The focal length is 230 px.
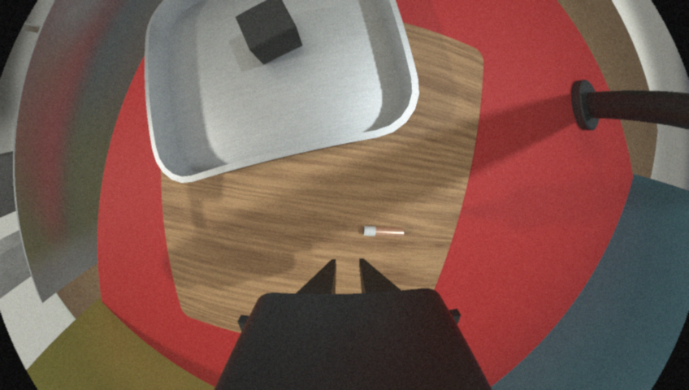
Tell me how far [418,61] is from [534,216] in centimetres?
27.7

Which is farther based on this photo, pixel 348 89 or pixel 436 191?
pixel 436 191

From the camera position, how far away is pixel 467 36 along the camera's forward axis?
0.197 metres

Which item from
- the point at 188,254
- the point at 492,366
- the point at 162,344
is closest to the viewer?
the point at 188,254

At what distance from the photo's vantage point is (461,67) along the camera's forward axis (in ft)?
0.672

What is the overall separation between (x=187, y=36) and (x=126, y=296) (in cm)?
47.2

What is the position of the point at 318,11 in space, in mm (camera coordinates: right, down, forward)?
(-28, -194, 183)

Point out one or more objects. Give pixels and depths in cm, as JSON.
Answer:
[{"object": "tray", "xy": [275, 97], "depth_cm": 20.4}, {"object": "block", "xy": [269, 30], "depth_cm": 14.9}, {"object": "battery", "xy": [383, 231], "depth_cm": 23.5}]

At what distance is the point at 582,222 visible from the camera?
0.270 m

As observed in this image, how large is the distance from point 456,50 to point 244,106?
9.51 inches

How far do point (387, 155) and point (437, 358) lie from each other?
201 mm

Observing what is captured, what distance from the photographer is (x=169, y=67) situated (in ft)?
0.605

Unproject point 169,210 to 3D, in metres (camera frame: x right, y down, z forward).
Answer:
(-0.224, 0.019, 0.229)

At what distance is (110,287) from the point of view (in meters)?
0.261

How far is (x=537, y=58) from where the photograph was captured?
20.0cm

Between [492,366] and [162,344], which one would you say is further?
[492,366]

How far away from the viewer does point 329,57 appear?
0.197 metres

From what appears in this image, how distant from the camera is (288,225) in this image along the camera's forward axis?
0.239 meters
